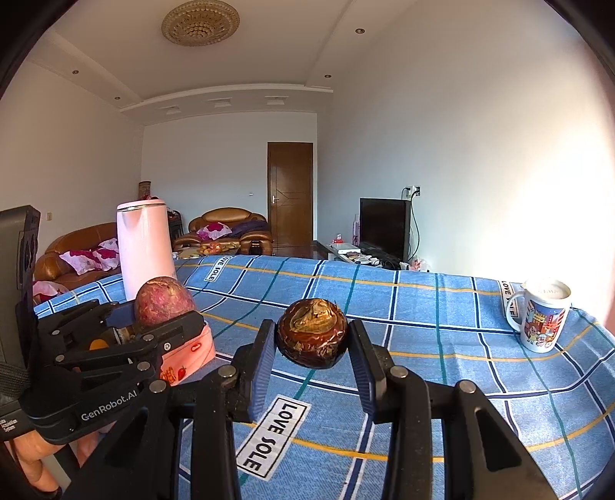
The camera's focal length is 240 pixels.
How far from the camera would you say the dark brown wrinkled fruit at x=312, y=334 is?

roughly 4.2 inches

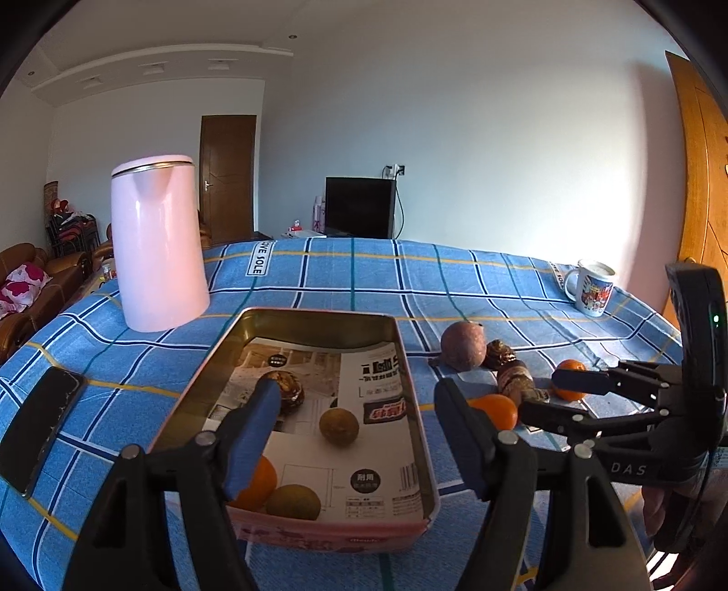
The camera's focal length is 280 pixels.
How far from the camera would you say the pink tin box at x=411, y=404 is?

roughly 6.7 inches

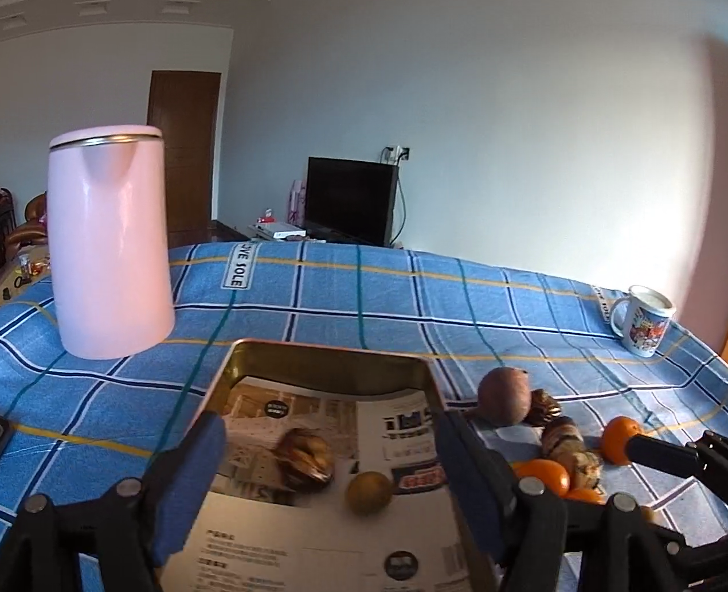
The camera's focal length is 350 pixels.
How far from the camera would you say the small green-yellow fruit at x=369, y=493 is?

roughly 6.8 inches

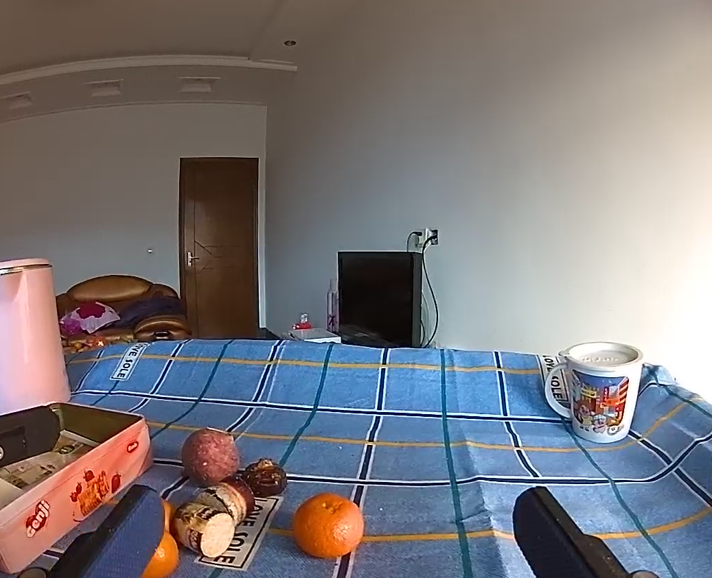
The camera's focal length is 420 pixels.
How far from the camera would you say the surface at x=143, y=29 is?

roughly 102.8 inches

